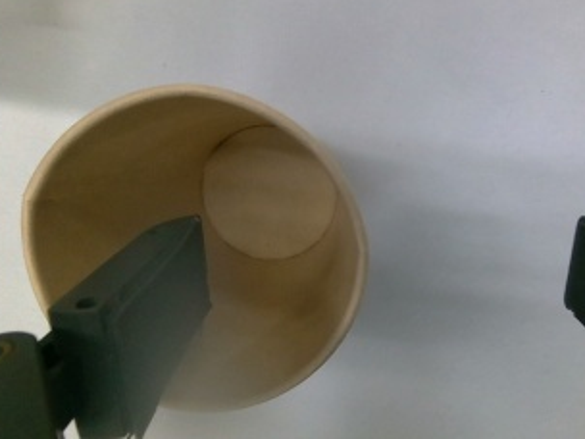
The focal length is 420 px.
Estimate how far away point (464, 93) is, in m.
0.156
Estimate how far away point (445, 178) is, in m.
0.162
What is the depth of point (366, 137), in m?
0.160
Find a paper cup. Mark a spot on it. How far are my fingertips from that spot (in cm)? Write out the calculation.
Where the fingertips would meet: pixel (380, 232), depth ≈ 11.2 cm
Paper cup: pixel (270, 197), depth ≈ 16.3 cm
Forward = object depth - fingertip depth = 16.3 - 11.2 = 5.1 cm
Right of the fingertips ≈ -3.9 cm
Down from the fingertips ≈ -1.0 cm
Straight-line distance = √(forward² + right² + down²) = √(5.1² + (-3.9)² + (-1.0)²) = 6.5 cm
